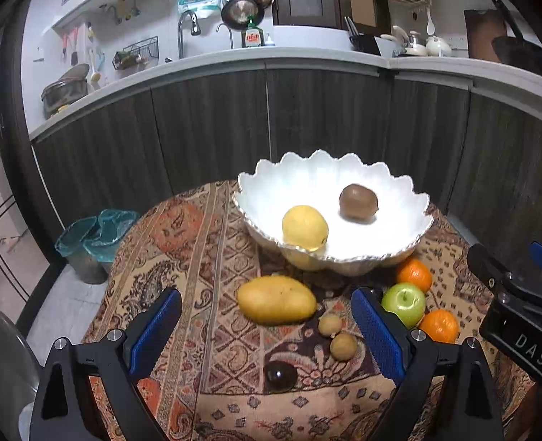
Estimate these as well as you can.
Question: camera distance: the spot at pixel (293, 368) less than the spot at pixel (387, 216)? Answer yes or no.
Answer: yes

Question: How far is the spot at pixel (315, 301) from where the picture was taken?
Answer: 20.6 centimeters

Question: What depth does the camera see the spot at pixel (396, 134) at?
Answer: 64.6 centimeters

